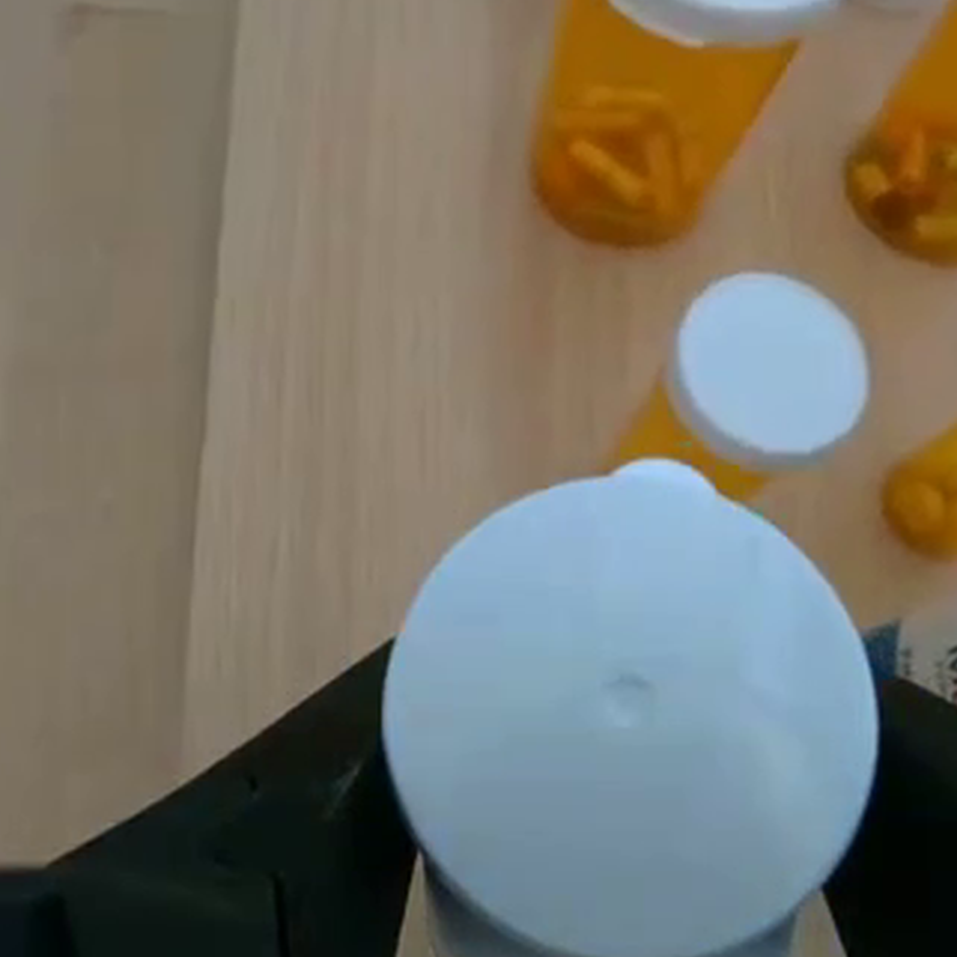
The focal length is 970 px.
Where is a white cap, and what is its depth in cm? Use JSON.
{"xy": [630, 719], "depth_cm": 7.8}
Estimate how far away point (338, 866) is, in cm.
7.0
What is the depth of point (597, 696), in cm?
7.8
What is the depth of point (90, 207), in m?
0.237
